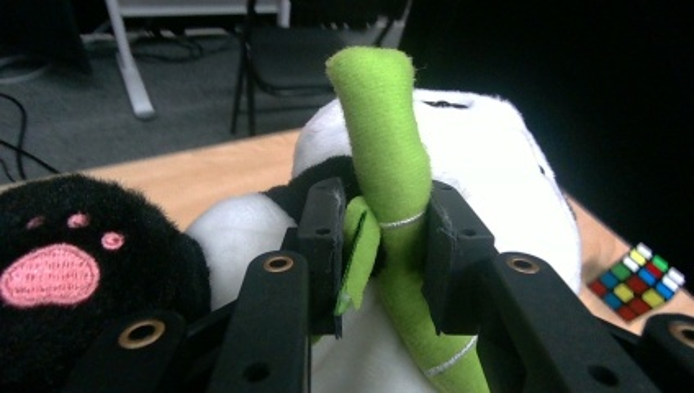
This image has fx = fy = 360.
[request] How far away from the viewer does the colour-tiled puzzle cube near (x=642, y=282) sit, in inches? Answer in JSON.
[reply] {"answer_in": 15.0}
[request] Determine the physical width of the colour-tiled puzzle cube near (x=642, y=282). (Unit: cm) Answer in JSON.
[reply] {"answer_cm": 7.4}
